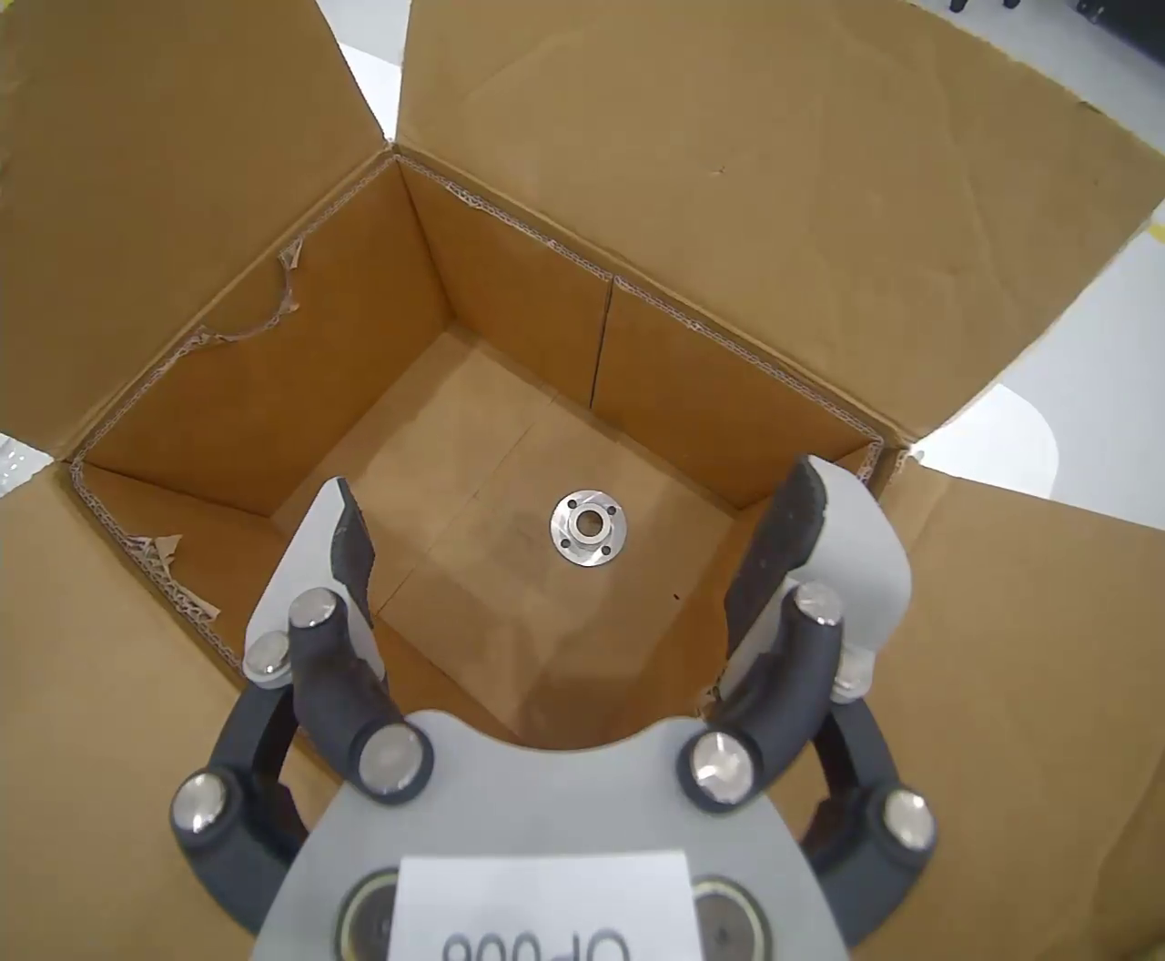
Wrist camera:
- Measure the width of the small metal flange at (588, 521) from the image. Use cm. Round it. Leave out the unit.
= 6
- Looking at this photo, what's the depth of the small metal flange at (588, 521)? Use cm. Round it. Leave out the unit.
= 33
